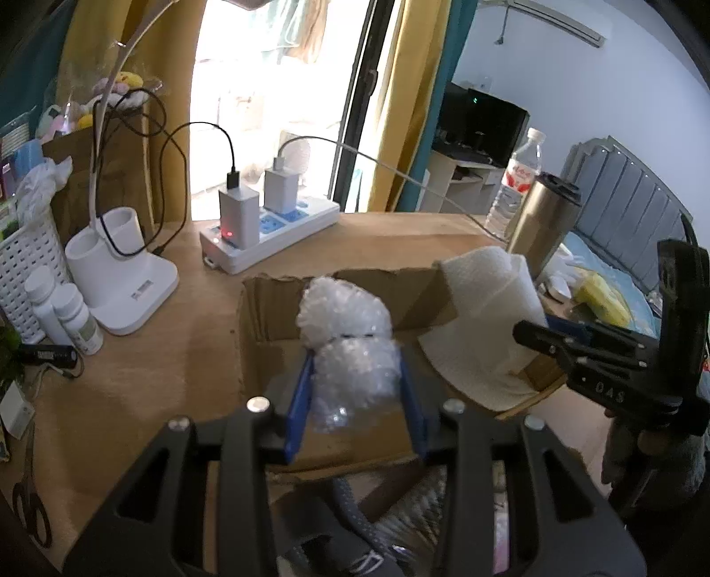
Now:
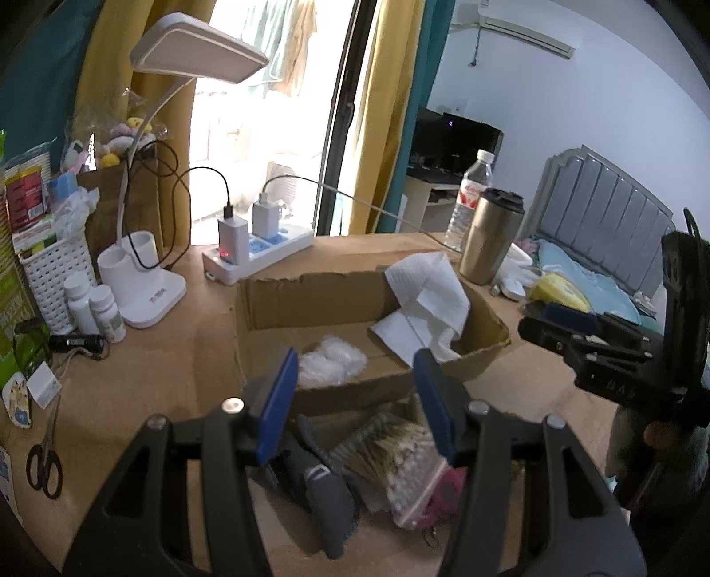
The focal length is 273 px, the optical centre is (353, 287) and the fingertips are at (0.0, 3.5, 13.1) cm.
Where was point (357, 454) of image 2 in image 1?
[415, 531]
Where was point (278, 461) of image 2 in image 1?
[314, 544]
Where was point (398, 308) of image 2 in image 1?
[456, 318]
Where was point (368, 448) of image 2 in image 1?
[431, 525]
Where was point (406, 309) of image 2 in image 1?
[467, 319]
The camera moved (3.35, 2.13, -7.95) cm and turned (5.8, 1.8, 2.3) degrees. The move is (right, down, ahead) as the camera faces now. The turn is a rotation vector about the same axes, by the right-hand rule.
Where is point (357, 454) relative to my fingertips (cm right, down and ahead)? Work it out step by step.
In image 1: (415, 531)
Lens distortion: too large to triangulate
Estimated depth ≈ 17.1 cm
Right of the camera ≈ 0.3 cm
Down from the camera ≈ 12.2 cm
Offset = (right, down, depth) - fingertips = (0.3, 12.2, 17.1) - (0.0, 3.5, 13.1) = (0.3, 8.7, 4.0) cm
Between the fingers? no
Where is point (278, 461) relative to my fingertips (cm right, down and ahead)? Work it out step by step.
In image 1: (314, 544)
Lens distortion: too large to triangulate
Estimated depth ≈ 15.7 cm
Right of the camera ≈ -5.2 cm
Down from the camera ≈ 12.2 cm
Offset = (right, down, depth) - fingertips = (-5.2, 12.2, 15.7) - (0.0, 3.5, 13.1) = (-5.2, 8.7, 2.6) cm
Between the fingers? no
